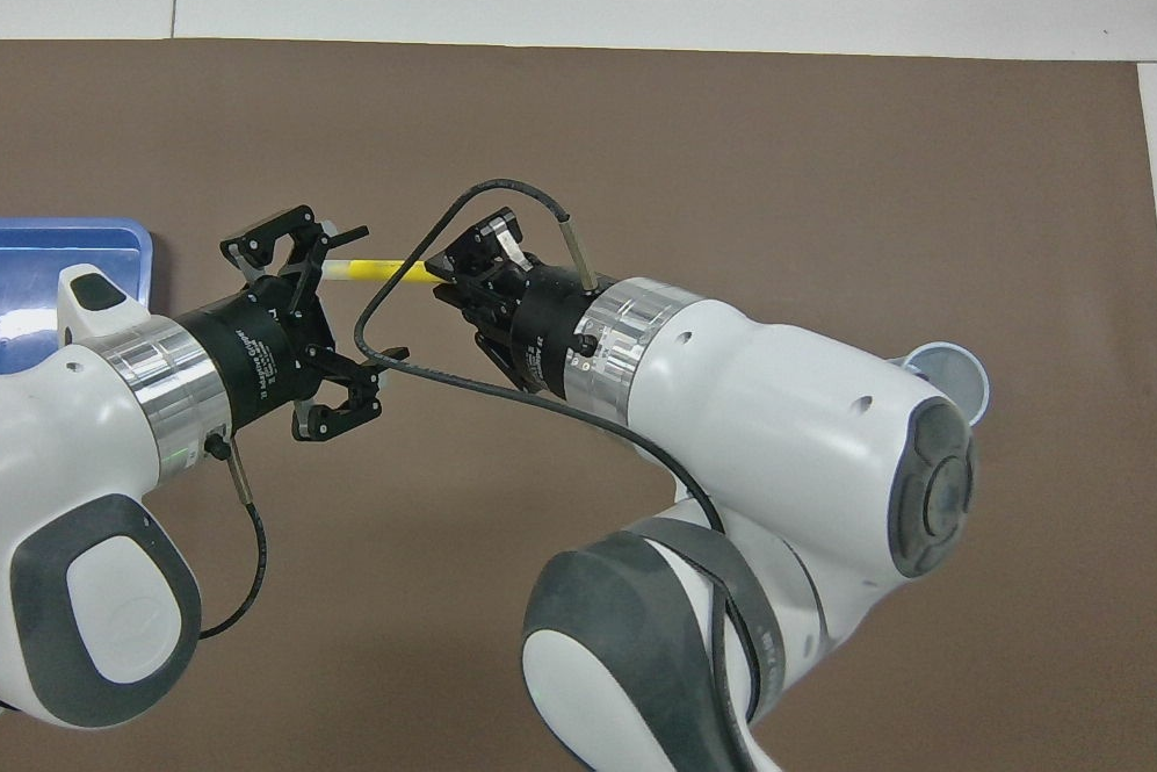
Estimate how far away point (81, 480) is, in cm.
37.9
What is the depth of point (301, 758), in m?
0.817
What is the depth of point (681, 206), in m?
0.910
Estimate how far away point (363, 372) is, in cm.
55.9
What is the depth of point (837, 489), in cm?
30.9
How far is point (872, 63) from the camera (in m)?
0.933
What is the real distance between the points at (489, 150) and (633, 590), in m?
0.689
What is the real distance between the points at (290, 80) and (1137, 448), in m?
1.039
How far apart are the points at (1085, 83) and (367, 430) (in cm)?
92.5
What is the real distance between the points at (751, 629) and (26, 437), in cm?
33.3
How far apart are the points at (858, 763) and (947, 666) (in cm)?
14.1
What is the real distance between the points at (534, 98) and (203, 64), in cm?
38.7
